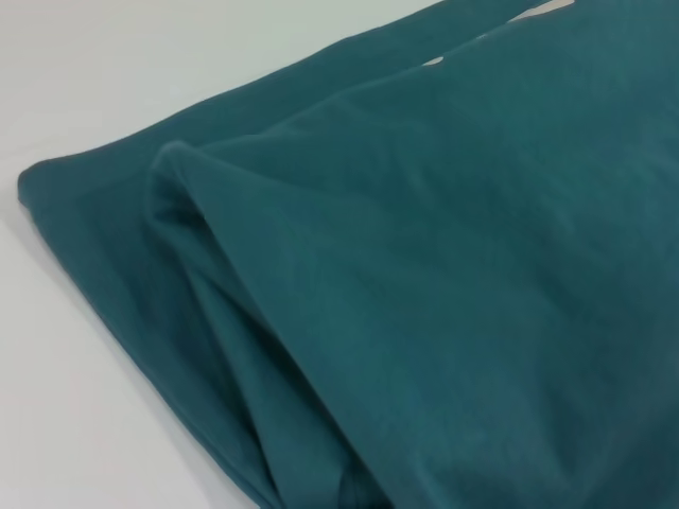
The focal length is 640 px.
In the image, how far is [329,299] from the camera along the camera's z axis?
236 millimetres

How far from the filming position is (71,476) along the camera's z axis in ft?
0.69

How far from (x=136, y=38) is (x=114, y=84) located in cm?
3.9

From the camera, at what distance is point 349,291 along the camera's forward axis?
241 mm

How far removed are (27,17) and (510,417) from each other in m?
0.33

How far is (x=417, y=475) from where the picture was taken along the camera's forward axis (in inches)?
7.96

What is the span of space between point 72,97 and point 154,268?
0.418 ft

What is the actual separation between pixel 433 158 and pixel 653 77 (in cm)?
14.4

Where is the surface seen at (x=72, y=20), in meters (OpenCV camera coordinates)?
(-0.145, -0.133, 0.364)

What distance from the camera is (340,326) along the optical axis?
23.0 centimetres

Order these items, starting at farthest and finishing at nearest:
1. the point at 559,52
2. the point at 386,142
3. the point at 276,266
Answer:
the point at 559,52 > the point at 386,142 > the point at 276,266

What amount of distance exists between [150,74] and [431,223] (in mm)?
171

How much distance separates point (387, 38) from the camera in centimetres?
36.6

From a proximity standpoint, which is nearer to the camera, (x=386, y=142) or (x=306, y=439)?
(x=306, y=439)

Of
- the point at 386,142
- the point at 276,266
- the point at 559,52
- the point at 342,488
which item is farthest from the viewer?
the point at 559,52

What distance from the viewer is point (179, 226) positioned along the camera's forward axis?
0.26 m

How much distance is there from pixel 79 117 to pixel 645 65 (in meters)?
0.30

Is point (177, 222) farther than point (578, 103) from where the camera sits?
No

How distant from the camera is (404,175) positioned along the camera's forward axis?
0.29 meters

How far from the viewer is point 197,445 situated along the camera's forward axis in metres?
0.22

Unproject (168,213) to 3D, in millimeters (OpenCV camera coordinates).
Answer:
(-66, -18, 259)

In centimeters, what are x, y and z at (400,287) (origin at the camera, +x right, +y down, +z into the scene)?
(2.6, 1.1, 24.8)
